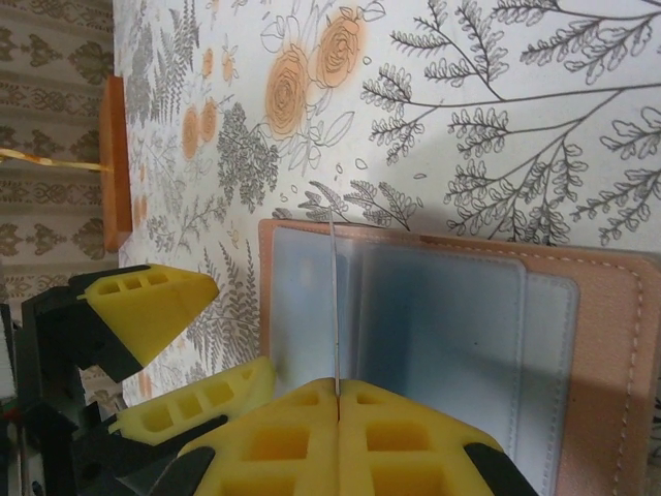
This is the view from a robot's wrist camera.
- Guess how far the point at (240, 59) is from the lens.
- 23.3 cm
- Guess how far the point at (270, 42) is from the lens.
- 20.3 cm
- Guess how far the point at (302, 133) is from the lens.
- 18.1 cm
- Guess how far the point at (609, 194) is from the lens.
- 8.4 cm
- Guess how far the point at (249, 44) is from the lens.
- 22.2 cm
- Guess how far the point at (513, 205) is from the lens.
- 10.1 cm
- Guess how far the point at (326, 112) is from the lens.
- 16.5 cm
